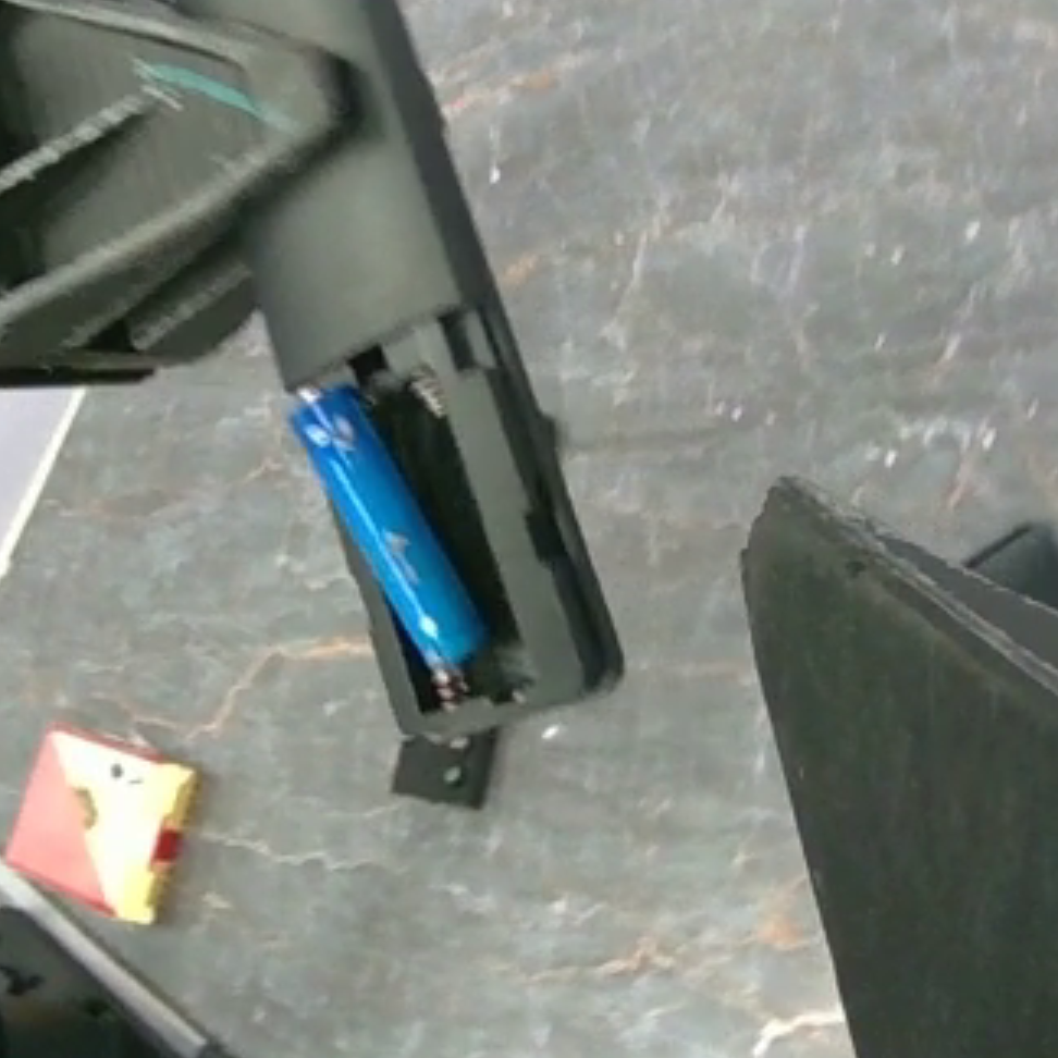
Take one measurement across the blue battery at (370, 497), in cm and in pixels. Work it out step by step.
Real size ~ 4.6 cm
Opposite edges: (310, 389), (467, 671)
Apparent size = sqrt((467 - 310)**2 + (671 - 389)**2) = 323 px
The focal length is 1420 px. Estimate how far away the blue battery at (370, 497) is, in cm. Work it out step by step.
Depth = focal length * real size / apparent size = 1420 * 4.6 / 323 = 20.2 cm
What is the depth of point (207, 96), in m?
0.21
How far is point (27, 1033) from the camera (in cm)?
53.2
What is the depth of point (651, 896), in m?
0.45
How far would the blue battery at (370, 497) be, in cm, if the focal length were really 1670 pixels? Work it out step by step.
Depth = focal length * real size / apparent size = 1670 * 4.6 / 323 = 23.8 cm
